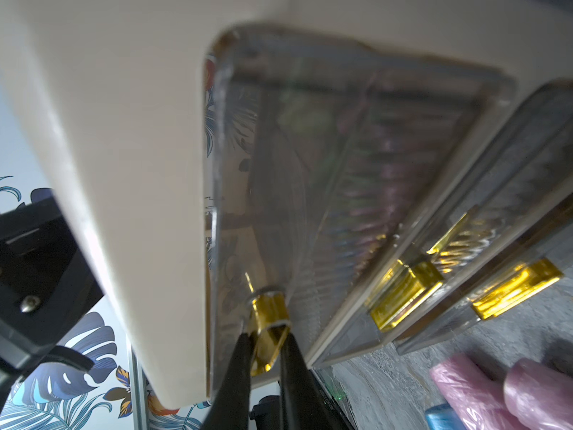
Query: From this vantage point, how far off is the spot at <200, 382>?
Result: 12.1 centimetres.
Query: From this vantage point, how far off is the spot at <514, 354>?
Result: 20.0 centimetres.
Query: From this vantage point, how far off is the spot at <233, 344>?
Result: 10.9 centimetres.
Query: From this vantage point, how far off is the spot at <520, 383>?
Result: 16.8 centimetres.
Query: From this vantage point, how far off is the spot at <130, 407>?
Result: 62.5 centimetres.
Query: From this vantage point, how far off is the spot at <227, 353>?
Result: 11.1 centimetres.
